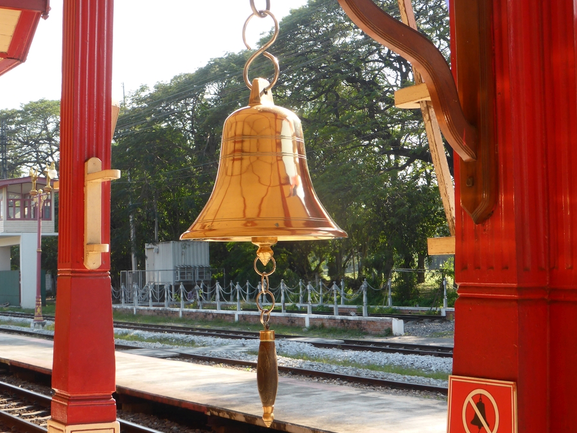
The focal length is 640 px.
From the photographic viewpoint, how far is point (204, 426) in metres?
8.16

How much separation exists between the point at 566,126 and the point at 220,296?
97.6ft

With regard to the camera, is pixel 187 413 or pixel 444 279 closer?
pixel 187 413

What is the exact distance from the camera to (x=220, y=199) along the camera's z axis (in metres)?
2.37

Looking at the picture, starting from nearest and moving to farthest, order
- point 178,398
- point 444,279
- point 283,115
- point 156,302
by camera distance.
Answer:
1. point 283,115
2. point 178,398
3. point 444,279
4. point 156,302

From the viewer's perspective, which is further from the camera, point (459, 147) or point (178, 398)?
point (178, 398)

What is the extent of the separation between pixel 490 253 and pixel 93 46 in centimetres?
328

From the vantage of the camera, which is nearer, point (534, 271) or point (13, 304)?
point (534, 271)

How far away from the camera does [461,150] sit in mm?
1597

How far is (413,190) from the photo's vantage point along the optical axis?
23.2 metres

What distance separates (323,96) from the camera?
88.6ft

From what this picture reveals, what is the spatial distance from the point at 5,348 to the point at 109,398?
11.5 meters

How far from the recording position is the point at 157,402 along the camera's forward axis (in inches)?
347

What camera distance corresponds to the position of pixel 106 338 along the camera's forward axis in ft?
13.5

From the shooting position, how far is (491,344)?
163 centimetres

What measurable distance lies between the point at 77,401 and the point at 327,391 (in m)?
4.58

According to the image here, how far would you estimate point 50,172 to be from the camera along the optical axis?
51.6 feet

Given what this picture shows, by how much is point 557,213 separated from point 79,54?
3.36 meters

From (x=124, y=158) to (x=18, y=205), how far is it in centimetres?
639

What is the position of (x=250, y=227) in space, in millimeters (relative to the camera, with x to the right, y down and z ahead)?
(-131, 37, 2177)

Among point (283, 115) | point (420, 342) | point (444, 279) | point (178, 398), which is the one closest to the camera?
point (283, 115)

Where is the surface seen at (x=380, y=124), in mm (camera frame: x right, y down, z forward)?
(3373, -3384, 23526)

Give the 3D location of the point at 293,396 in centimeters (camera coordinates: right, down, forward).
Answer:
(6, 218, 770)
